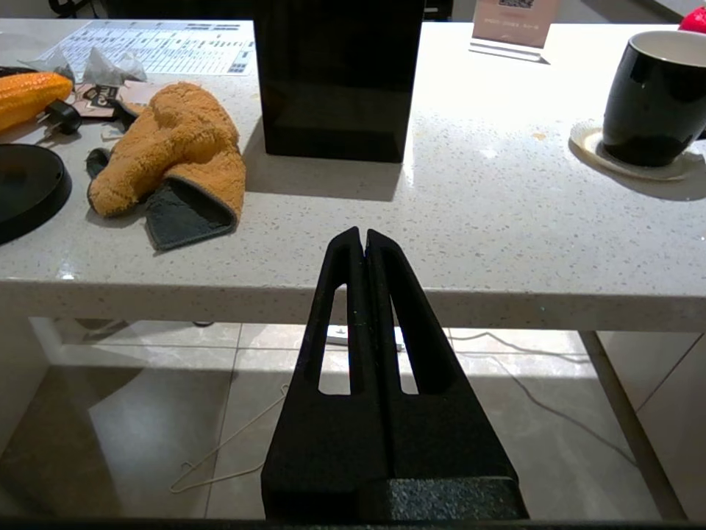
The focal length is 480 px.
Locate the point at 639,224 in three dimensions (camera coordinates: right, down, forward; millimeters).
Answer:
(234, -34, 404)

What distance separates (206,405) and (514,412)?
81.2 cm

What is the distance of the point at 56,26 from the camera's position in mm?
720

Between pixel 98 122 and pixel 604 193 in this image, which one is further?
pixel 98 122

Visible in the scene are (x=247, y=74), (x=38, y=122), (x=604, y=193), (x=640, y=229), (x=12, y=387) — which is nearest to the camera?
(x=640, y=229)

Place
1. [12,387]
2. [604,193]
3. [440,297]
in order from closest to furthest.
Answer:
1. [440,297]
2. [604,193]
3. [12,387]

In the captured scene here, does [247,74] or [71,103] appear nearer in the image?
[71,103]

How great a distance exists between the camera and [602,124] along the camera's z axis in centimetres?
48.1

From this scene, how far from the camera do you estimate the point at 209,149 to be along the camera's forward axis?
0.391 m

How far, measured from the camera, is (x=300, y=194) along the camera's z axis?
41.2 cm

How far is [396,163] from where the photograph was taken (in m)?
0.457

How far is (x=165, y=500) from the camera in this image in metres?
1.067

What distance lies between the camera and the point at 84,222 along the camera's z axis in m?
0.367

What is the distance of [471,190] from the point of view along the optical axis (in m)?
0.430

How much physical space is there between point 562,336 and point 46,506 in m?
1.423

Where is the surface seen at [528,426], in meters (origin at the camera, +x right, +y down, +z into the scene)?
(0.446, 0.412, 1.241)

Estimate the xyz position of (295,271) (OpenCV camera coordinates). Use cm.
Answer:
(-4.2, 0.4, 34.0)

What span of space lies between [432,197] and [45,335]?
1301 mm

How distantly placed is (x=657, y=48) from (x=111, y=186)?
0.490 meters

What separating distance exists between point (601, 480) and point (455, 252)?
1.069 meters

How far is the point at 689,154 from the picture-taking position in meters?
0.482

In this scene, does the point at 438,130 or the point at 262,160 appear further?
the point at 438,130

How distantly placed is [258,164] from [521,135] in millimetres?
277
